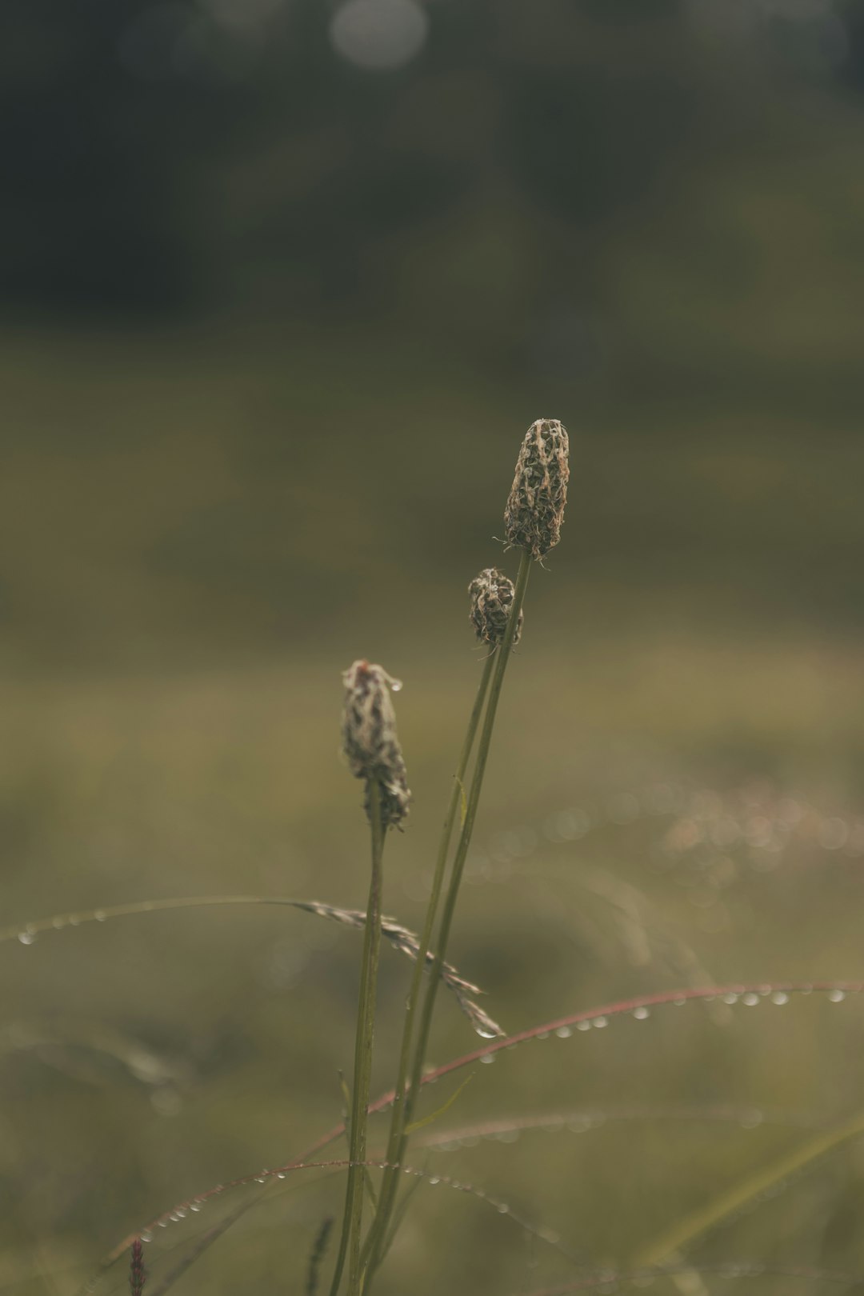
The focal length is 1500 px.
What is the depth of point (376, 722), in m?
0.184
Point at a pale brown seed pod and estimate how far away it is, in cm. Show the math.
Pixel: (374, 738)
Edge pixels: (359, 662), (391, 823)
Span in pixels = sqrt((391 - 359)^2 + (823 - 662)^2) = 164 px
Physical span ≈ 2.0 cm
Distance from the camera = focal length * physical span / span in pixels = 1500 * 2.0 / 164 = 18.3 cm
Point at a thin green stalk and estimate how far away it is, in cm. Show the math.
Pixel: (450, 902)
Edge pixels: (367, 1286), (527, 555)
Span in pixels = sqrt((527 - 367)^2 + (1286 - 555)^2) = 748 px
Physical span ≈ 10.7 cm
Distance from the camera = focal length * physical span / span in pixels = 1500 * 10.7 / 748 = 21.5 cm
